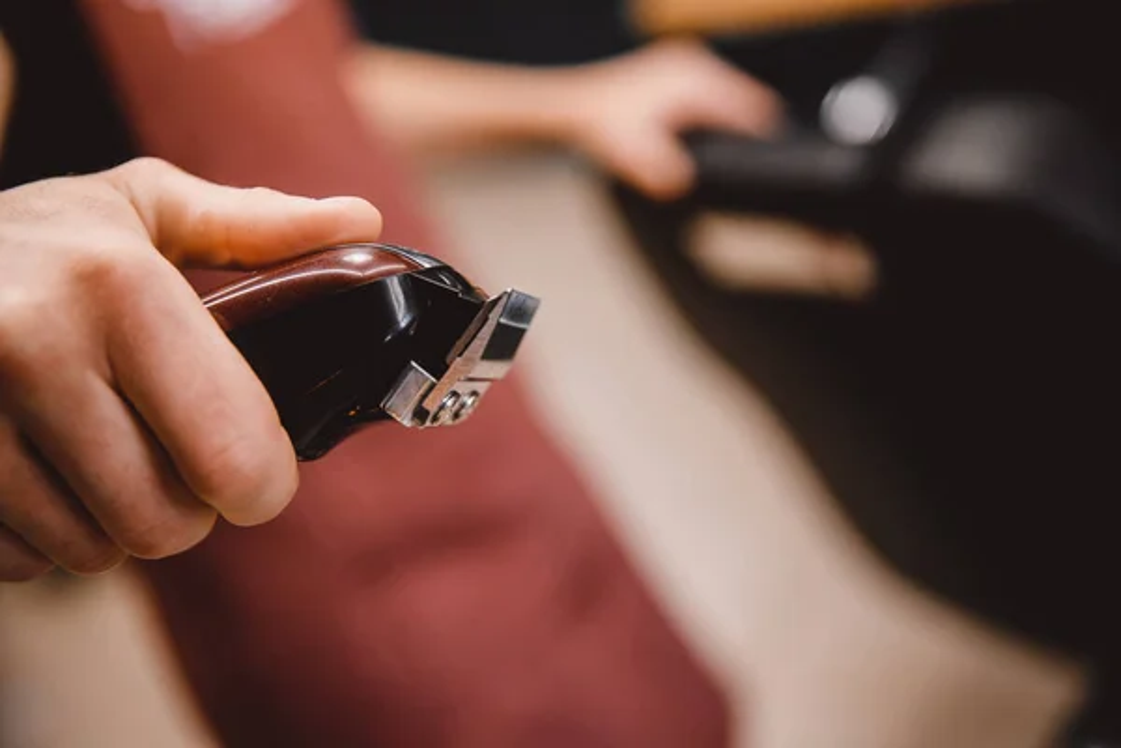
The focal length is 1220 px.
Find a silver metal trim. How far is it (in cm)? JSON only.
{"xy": [464, 367], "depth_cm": 29.0}
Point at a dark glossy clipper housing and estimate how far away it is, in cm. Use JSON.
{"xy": [368, 341], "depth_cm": 28.5}
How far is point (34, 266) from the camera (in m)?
0.262
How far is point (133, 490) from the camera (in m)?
0.279
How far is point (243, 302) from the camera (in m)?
0.280
